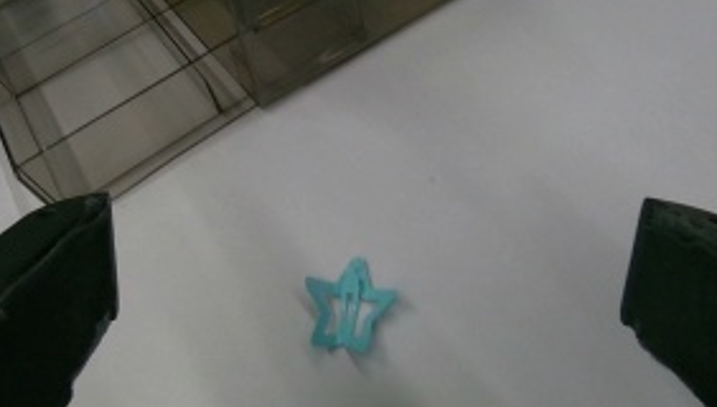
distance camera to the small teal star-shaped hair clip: 15.5cm
